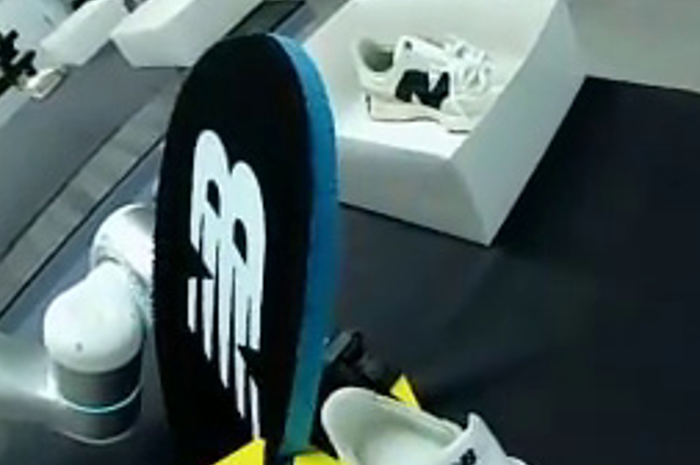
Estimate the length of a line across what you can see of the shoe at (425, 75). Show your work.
Actual size ≈ 11.0 cm
Edge pixels: (422, 118), (428, 40)
Size in pixels = √((428 − 422)² + (118 − 40)²) = 78 px
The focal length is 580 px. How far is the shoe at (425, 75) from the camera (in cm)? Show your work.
Depth = focal length × actual size / size in pixels = 580 × 11.0 / 78 = 81.8 cm
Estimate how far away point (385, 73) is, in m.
0.792
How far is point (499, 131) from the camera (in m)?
0.567
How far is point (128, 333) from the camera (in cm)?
53.6
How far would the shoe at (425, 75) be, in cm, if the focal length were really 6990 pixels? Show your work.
Depth = focal length × actual size / size in pixels = 6990 × 11.0 / 78 = 985.8 cm
